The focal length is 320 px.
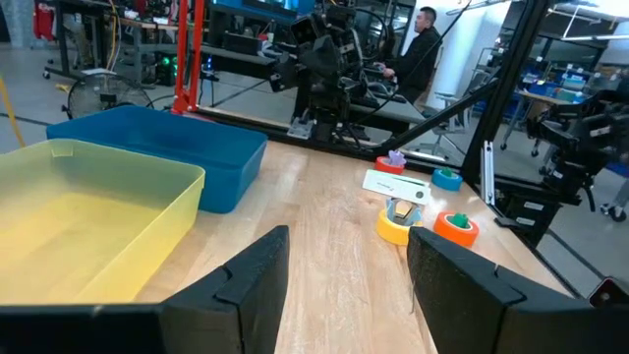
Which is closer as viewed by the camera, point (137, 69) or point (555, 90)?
point (137, 69)

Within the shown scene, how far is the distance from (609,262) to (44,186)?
315.3 cm

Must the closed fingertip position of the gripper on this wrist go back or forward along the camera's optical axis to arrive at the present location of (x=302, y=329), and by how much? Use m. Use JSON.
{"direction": "forward", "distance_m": 0.169}

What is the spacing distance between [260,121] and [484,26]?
365.8 cm

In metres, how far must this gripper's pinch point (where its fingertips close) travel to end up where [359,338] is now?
0.213

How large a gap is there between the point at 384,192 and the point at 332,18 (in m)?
0.341

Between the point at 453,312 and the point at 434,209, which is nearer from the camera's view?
the point at 453,312

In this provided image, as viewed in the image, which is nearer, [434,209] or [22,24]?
[434,209]

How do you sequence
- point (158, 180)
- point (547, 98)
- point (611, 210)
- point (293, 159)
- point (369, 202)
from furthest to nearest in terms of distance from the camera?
1. point (547, 98)
2. point (611, 210)
3. point (293, 159)
4. point (369, 202)
5. point (158, 180)

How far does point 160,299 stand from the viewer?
0.278 metres

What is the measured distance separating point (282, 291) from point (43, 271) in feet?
0.990

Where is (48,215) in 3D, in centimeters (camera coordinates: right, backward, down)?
(-29.5, -34.5, 3.9)

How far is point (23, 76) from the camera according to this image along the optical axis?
329.6 cm

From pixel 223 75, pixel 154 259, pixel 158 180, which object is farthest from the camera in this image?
pixel 223 75

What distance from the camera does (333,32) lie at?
57.3 cm

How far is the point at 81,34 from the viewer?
3.237 meters

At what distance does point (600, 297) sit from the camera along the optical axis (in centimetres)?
37.1

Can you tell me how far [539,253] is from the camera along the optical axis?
501mm

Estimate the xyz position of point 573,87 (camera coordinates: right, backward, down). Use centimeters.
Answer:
(305.8, -375.3, -111.6)

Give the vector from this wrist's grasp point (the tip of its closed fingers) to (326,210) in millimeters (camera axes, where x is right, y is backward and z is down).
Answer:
(5, -380, 27)

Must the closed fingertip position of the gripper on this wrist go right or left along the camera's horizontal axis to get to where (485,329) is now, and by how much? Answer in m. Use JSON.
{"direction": "right", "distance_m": 0.023}

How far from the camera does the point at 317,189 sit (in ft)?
1.820

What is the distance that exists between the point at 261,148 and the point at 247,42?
0.682 metres

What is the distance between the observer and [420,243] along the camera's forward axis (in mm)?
92

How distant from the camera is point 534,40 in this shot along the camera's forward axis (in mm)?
619

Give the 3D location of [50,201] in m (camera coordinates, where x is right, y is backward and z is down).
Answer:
(-0.311, -0.367, 0.024)

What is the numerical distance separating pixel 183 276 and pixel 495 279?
0.994 ft
